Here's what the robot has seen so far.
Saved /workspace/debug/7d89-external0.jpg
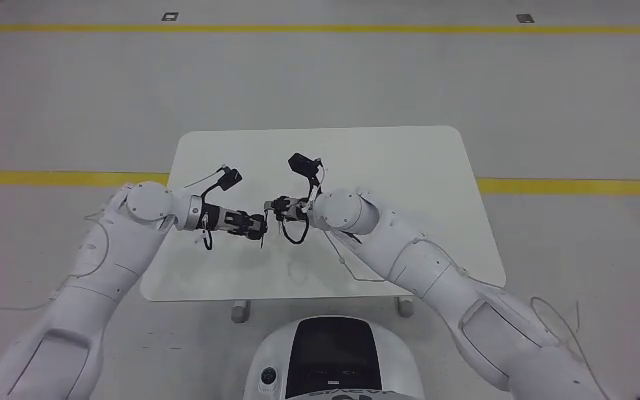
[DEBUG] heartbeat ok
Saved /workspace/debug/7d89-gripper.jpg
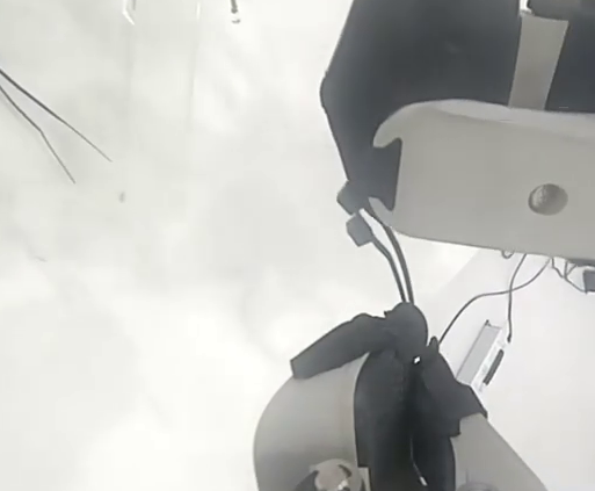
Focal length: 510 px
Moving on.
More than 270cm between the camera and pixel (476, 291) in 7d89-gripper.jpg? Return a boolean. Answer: False
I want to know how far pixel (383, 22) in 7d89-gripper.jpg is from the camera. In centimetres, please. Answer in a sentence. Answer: From where the picture was taken, pixel (383, 22) in 7d89-gripper.jpg is about 11.3cm away.
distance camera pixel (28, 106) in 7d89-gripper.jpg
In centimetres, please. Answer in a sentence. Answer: Measured from the camera, pixel (28, 106) in 7d89-gripper.jpg is 22.8cm away.
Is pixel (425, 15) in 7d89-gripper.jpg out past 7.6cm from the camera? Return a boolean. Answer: True
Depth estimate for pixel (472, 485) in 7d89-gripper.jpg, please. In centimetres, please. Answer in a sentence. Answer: The estimated depth of pixel (472, 485) in 7d89-gripper.jpg from the camera is 7.9cm.
